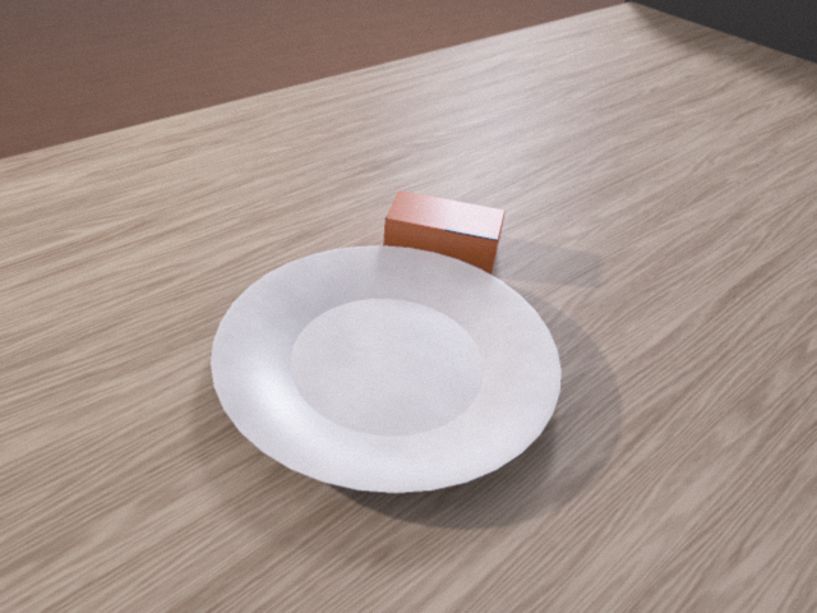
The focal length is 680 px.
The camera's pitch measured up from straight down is 50°.
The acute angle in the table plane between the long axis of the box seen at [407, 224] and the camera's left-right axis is 13°.
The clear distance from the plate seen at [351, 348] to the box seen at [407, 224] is 0.6 cm.
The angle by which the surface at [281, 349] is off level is 21°.
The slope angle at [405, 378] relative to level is 0°.
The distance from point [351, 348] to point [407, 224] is 10.9 cm.
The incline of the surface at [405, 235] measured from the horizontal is 90°.
